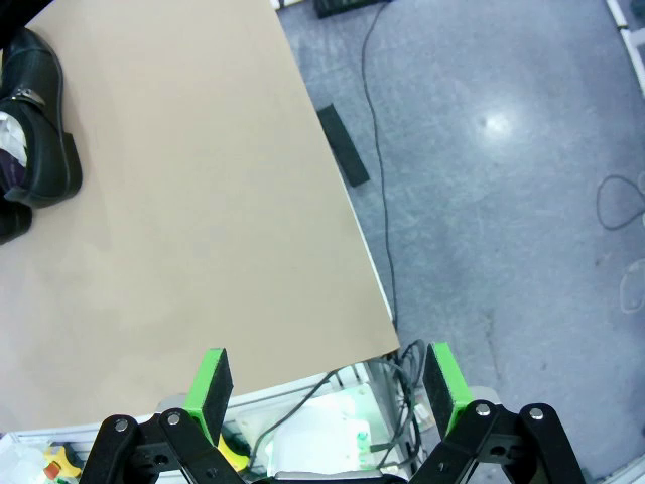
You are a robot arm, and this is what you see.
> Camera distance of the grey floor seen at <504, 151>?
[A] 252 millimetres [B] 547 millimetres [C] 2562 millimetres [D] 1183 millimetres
D
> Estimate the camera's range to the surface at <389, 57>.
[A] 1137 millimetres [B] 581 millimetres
A
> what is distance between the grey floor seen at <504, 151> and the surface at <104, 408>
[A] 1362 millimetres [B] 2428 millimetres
A
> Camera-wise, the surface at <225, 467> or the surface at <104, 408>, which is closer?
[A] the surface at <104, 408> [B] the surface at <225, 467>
B
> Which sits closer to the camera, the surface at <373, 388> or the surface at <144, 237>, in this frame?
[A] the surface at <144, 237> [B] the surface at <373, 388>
A
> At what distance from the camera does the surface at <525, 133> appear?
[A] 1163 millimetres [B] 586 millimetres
A
